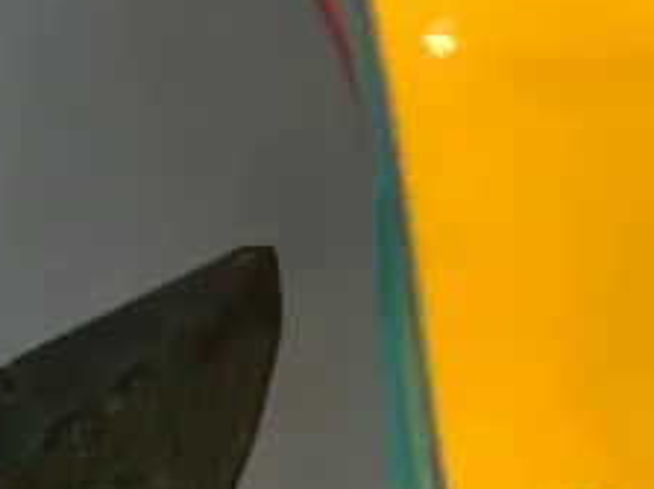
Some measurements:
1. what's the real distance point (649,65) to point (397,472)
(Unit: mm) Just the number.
106
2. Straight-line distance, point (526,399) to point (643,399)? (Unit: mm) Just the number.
13
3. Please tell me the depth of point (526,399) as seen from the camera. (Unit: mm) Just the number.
110
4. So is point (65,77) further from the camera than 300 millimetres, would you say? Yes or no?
No
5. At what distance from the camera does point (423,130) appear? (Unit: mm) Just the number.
102
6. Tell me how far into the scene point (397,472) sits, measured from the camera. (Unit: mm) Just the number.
180
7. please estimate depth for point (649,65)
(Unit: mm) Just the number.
95
